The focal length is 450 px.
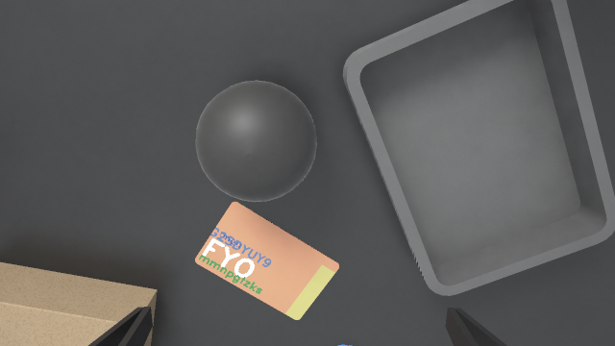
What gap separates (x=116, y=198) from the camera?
0.974 ft

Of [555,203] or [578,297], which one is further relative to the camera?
[578,297]

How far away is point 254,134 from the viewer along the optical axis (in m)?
0.218

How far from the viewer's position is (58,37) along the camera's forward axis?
267 mm

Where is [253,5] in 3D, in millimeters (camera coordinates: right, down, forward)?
(-32, -97, 262)

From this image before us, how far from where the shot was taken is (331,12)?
26.2 cm

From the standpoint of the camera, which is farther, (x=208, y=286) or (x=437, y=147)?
(x=208, y=286)

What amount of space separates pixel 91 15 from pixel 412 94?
0.641 ft

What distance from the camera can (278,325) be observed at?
12.77 inches

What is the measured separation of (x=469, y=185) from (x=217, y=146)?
0.539 ft

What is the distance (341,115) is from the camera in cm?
28.0

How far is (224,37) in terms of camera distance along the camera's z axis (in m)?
0.267

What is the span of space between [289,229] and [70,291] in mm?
149

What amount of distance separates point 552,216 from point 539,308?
0.072 m

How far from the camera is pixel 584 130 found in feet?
0.824

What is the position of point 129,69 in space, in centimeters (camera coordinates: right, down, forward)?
(-10.8, -6.2, 27.3)

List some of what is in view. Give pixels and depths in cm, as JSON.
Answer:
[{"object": "box", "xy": [62, 307], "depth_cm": 27.9}, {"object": "ball", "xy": [256, 140], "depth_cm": 21.8}, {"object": "tray", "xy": [485, 139], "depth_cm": 28.1}, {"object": "card", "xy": [266, 261], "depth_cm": 30.9}]

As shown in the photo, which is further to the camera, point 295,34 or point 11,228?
point 11,228
